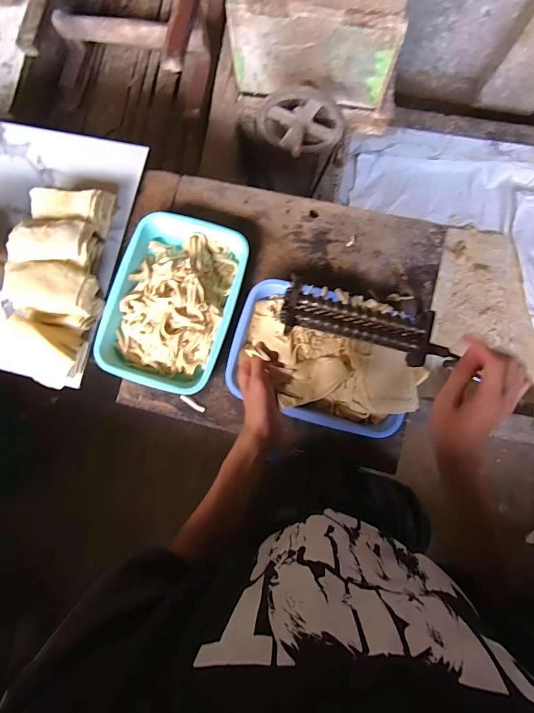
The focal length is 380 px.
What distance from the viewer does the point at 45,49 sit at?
3.726 ft

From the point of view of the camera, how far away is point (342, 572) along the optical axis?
345mm

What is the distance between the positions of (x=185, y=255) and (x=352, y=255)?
0.316 meters

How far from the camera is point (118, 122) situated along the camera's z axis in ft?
4.052

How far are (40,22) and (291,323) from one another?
1214mm

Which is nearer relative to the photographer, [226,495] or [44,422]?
[226,495]

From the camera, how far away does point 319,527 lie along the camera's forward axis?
405 millimetres

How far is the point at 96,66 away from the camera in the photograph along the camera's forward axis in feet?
4.024

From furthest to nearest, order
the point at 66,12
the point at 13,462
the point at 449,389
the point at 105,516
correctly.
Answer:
the point at 13,462 → the point at 105,516 → the point at 66,12 → the point at 449,389

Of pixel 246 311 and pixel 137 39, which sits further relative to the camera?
pixel 137 39

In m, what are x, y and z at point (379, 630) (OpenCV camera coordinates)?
(0.080, 0.195, 0.271)

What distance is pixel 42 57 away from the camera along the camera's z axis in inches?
45.91

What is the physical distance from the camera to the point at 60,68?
119.1 cm

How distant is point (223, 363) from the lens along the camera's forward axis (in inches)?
26.84

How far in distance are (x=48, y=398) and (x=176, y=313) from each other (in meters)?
1.259

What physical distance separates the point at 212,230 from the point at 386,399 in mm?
443

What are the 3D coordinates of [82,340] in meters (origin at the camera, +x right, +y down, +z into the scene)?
(-0.341, -0.029, 0.703)

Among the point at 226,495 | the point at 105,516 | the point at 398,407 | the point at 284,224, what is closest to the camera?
the point at 226,495

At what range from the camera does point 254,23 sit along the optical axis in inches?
31.03

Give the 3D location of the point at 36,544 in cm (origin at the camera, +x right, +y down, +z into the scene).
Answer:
(-102.7, 83.9, 169.9)

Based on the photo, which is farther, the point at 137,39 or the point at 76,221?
the point at 137,39

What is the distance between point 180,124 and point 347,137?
1.741 feet

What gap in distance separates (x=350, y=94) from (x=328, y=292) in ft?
1.899
